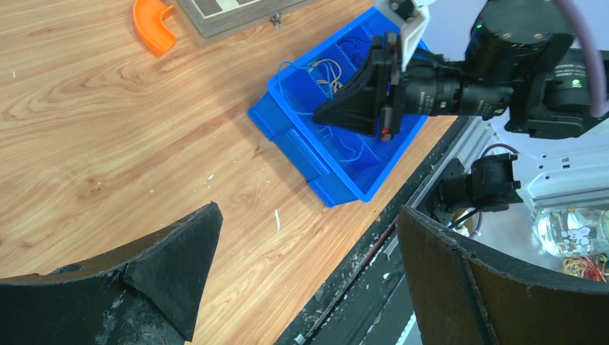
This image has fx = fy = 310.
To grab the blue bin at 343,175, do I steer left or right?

Right

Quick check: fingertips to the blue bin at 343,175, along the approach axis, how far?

16.9 centimetres

